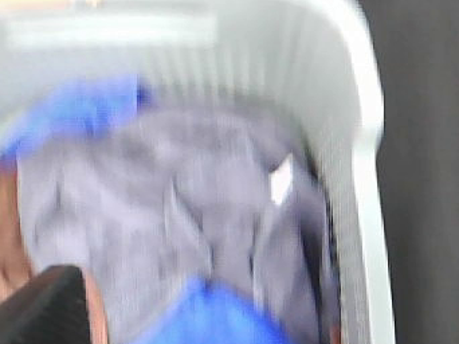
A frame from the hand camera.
**Question:** Horizontal alignment with the grey basket near (368, 241) requires moving which way, left or right?
**Answer:** Right

**Question:** So how far away from us is the grey basket near (368, 241) in this picture? Round it.
**Answer:** 31 cm

